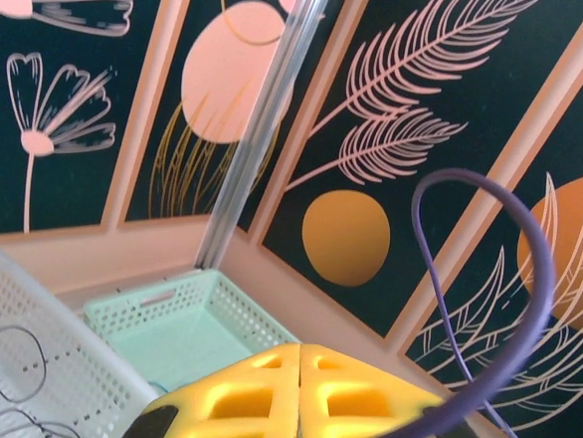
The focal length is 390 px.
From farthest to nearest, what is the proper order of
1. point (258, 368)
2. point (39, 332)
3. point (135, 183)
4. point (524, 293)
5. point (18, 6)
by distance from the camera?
point (135, 183)
point (524, 293)
point (39, 332)
point (18, 6)
point (258, 368)

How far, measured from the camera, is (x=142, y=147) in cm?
62.0

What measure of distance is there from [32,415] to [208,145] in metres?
0.478

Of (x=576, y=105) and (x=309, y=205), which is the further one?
(x=309, y=205)

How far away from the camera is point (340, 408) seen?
0.238 feet

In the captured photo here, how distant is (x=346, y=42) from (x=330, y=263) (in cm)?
39.7

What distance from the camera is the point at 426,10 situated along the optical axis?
23.85 inches

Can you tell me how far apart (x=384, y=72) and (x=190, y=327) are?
54.0 cm

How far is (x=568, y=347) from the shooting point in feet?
1.769

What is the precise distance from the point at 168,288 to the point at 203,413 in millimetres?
598

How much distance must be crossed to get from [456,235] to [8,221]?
64.0cm

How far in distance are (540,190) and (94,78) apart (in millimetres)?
620

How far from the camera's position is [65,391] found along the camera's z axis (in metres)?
0.443

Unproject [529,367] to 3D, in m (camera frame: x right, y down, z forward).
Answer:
(0.349, 0.218, 0.568)

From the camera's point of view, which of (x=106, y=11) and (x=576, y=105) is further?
(x=576, y=105)

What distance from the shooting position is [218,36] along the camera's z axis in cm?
61.4

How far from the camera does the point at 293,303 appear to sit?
0.789m

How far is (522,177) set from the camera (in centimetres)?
55.4

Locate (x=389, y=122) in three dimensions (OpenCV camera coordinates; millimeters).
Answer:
(164, -160, 655)

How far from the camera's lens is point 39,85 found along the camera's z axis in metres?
0.461

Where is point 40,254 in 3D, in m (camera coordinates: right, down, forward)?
(-0.372, 0.052, 0.580)

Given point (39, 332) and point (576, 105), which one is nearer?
point (39, 332)

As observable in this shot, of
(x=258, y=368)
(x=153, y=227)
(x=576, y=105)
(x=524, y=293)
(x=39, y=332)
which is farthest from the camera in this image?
(x=153, y=227)
